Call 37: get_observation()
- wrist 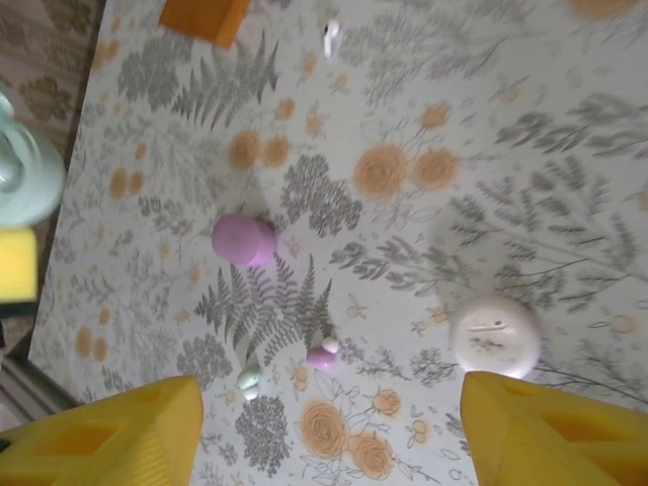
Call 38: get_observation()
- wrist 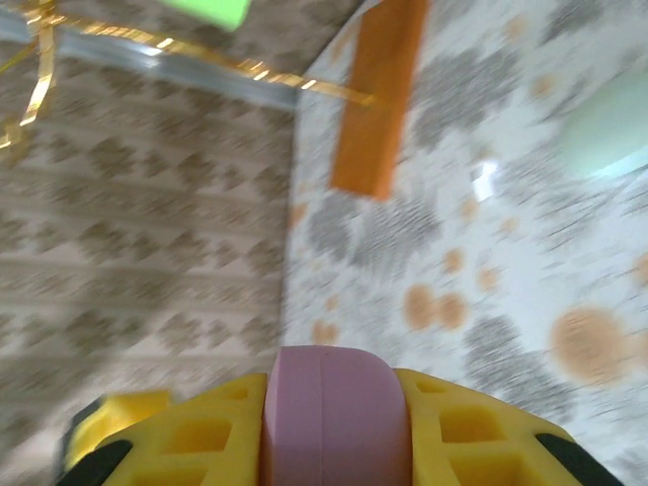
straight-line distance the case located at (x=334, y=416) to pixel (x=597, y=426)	20.8 centimetres
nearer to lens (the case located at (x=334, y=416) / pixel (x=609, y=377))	the case located at (x=334, y=416)
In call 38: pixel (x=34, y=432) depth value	57.8 centimetres
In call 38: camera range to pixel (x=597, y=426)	20.5 centimetres
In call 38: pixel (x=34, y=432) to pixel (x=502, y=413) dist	73.2 centimetres
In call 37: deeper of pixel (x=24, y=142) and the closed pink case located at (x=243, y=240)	the closed pink case located at (x=243, y=240)
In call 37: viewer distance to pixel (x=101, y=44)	56.6 centimetres
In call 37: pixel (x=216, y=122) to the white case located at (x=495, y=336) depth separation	18.6 centimetres
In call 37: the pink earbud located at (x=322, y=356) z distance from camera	28.9 centimetres
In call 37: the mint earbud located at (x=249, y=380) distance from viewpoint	33.0 centimetres
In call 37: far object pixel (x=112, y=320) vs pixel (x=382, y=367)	pixel (x=112, y=320)
